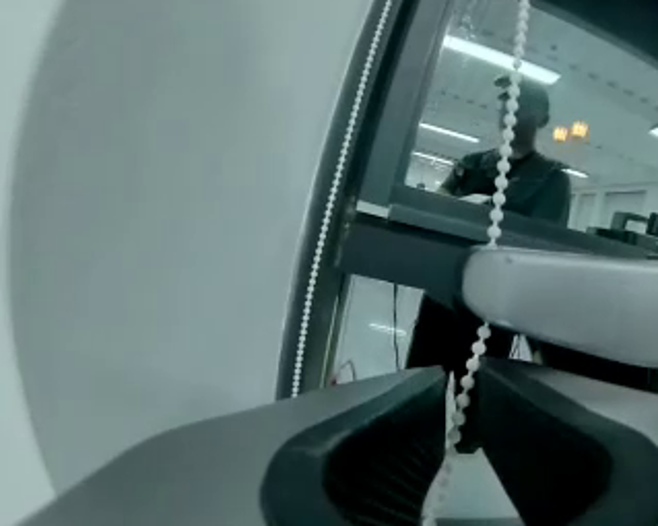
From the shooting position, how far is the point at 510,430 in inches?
2.91

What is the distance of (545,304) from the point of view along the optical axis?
0.090 m

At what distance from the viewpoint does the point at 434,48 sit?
26.5cm

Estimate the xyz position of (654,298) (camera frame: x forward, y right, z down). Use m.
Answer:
(0.052, 0.082, 0.013)

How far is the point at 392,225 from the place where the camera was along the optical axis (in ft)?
1.061

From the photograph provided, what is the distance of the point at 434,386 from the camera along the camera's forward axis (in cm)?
9.3

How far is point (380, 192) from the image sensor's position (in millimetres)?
301

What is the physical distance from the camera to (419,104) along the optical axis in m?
0.283

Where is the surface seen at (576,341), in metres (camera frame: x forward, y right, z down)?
(0.087, 0.085, 0.032)

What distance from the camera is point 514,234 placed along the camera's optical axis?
31.4 cm

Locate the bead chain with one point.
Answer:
(504,145)
